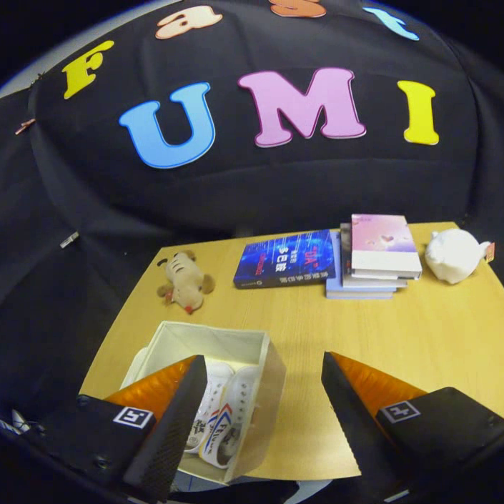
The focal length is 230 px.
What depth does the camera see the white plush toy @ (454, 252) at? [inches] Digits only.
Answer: 16.6
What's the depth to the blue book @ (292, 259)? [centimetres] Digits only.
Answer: 59.4
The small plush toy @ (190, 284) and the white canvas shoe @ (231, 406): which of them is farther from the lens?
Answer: small plush toy
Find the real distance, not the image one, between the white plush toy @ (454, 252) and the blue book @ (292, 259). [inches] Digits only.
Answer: 16.4
